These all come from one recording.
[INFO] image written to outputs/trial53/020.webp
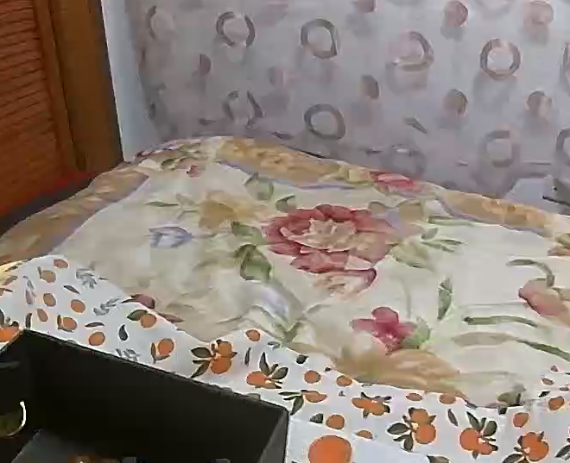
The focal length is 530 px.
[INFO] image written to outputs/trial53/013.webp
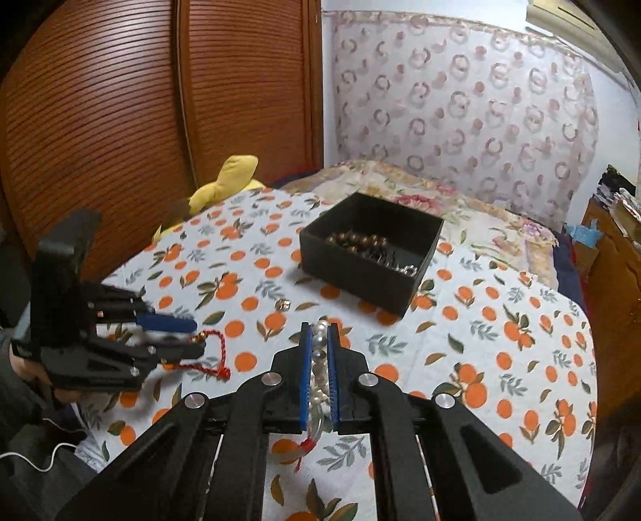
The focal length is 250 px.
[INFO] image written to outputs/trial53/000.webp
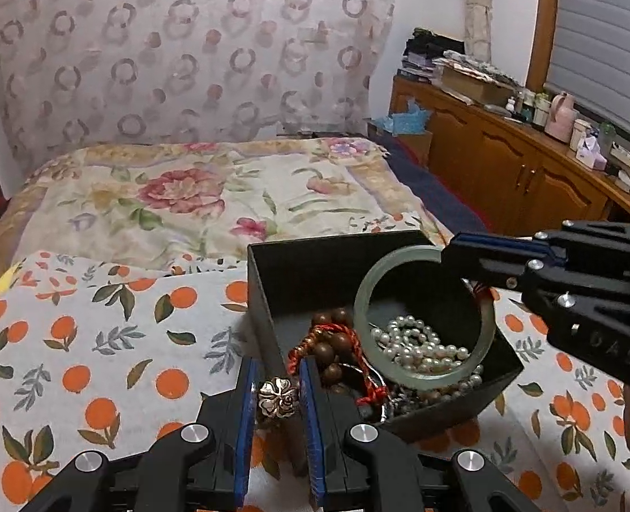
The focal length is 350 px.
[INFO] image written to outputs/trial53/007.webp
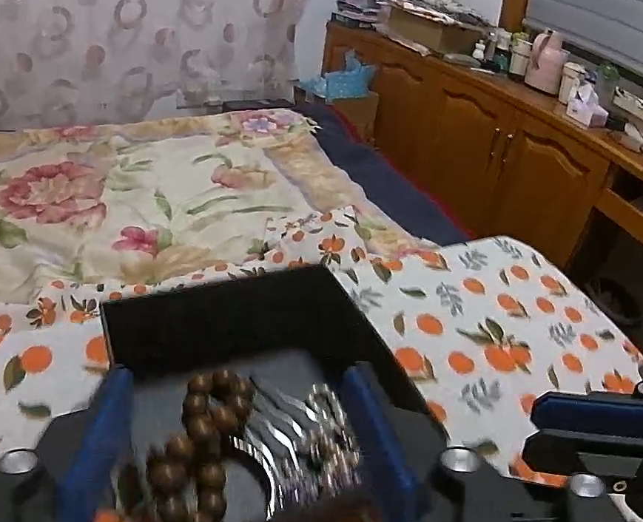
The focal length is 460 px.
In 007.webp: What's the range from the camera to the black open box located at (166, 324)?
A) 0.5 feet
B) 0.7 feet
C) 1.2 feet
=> B) 0.7 feet
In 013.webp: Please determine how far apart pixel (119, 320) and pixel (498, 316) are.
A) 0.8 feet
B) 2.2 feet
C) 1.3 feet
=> C) 1.3 feet
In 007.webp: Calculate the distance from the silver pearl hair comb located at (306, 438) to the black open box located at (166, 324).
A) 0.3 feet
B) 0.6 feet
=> A) 0.3 feet
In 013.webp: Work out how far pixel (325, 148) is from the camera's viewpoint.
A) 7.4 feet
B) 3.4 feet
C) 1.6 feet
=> A) 7.4 feet
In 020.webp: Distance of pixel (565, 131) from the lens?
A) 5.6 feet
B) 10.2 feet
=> A) 5.6 feet
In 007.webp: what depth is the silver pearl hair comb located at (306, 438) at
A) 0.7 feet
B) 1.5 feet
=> A) 0.7 feet
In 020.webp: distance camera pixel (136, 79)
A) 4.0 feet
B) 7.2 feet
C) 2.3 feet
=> B) 7.2 feet
